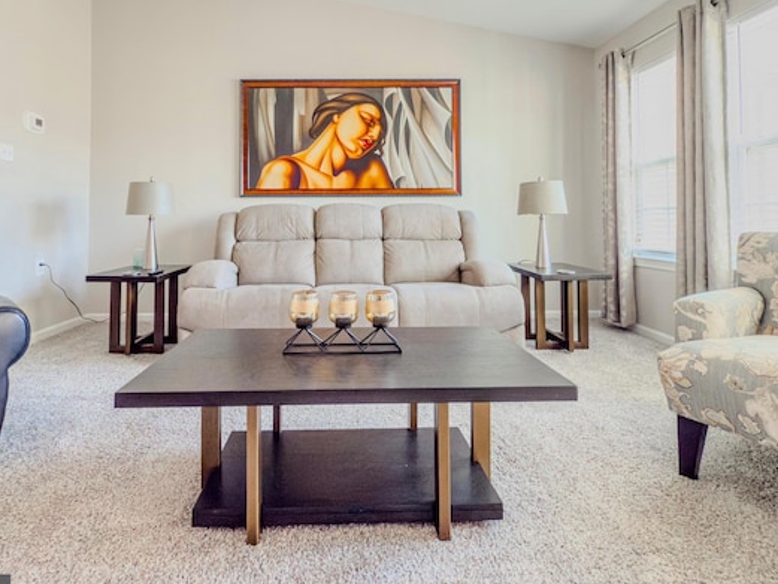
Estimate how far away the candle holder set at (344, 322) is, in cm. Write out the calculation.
Edge pixels: (282, 352), (401, 346)
True span ≈ 39.2 cm
Span in pixels = √((401 - 282)² + (352 - 346)²) = 119 px
Focal length ≈ 460 px
Depth = focal length · true span / span in pixels = 460 · 39.2 / 119 = 151.5 cm
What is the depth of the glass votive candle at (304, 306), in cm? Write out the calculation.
Edge pixels: (304, 289), (304, 328)
True span ≈ 12.7 cm
Span in pixels = 328 - 289 = 39 px
Depth = focal length · true span / span in pixels = 460 · 12.7 / 39 = 149.8 cm
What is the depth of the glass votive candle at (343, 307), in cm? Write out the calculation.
Edge pixels: (343, 290), (343, 328)
True span ≈ 12.6 cm
Span in pixels = 328 - 290 = 38 px
Depth = focal length · true span / span in pixels = 460 · 12.6 / 38 = 152.5 cm
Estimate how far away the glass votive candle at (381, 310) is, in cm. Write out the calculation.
Edge pixels: (381, 287), (381, 327)
True span ≈ 13.2 cm
Span in pixels = 327 - 287 = 40 px
Depth = focal length · true span / span in pixels = 460 · 13.2 / 40 = 151.8 cm
